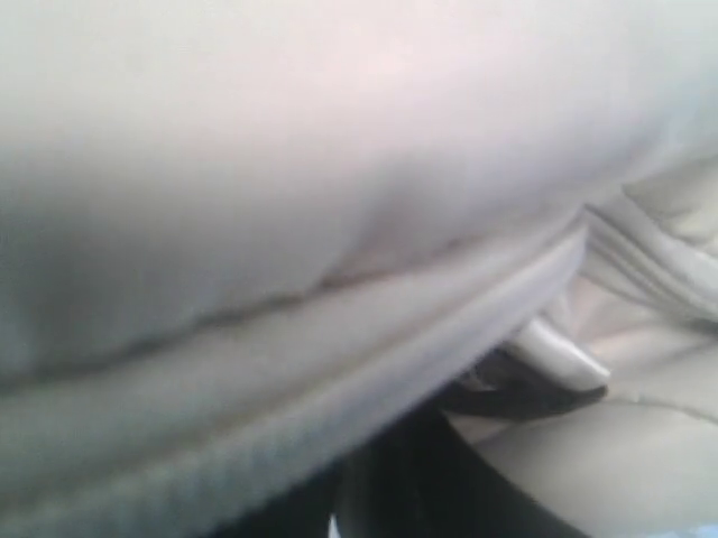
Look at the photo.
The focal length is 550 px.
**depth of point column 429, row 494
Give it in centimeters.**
Approx. 6.8 cm

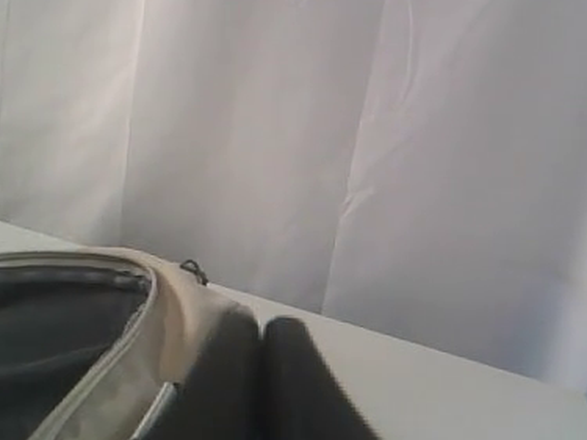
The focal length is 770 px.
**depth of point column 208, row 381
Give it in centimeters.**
Approx. 9.5 cm

